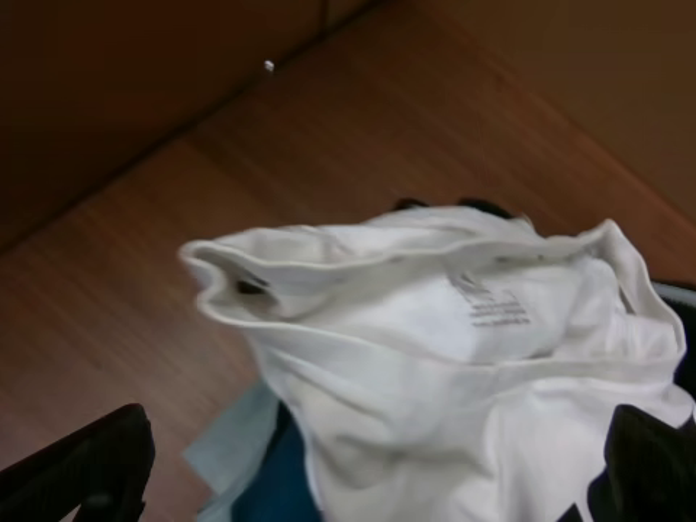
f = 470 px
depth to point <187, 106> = 0.36m.
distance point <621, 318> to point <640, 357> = 0.02m.
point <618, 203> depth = 0.42m.
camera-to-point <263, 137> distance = 0.38m.
